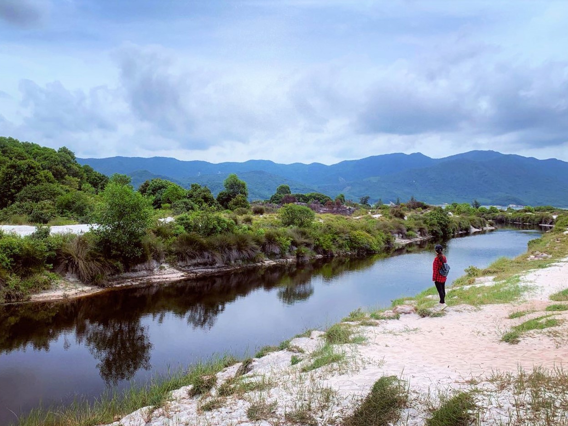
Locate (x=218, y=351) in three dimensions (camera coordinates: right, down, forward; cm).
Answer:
(-259, 546, 1387)

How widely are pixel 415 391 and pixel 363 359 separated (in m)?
2.72

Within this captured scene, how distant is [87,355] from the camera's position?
13.2 metres

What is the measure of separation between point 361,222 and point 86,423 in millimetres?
46639

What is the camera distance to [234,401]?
824 centimetres

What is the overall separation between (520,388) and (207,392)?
23.4 feet

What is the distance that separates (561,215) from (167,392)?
317 ft

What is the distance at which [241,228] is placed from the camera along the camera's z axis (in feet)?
111

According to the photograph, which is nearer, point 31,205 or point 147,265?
point 147,265

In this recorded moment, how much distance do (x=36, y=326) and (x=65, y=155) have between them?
52.4 metres

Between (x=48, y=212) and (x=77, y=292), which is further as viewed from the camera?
(x=48, y=212)

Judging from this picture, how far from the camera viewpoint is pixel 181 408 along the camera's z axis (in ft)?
27.7

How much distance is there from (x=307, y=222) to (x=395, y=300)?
21.6 m

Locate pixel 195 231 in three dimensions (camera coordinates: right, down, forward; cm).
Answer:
(-755, 161, 2990)

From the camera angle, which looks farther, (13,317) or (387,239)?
(387,239)

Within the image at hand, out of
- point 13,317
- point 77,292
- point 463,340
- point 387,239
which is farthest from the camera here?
point 387,239

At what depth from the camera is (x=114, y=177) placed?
41941 mm

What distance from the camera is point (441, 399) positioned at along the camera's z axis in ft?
22.6

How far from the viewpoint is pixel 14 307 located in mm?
17655

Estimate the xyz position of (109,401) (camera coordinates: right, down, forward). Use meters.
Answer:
(-5.00, 5.42, 10.10)

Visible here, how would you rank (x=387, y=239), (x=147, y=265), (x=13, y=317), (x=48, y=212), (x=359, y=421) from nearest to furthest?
(x=359, y=421) → (x=13, y=317) → (x=147, y=265) → (x=48, y=212) → (x=387, y=239)

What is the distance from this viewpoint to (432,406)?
686 cm

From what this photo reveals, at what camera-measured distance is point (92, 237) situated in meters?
22.8
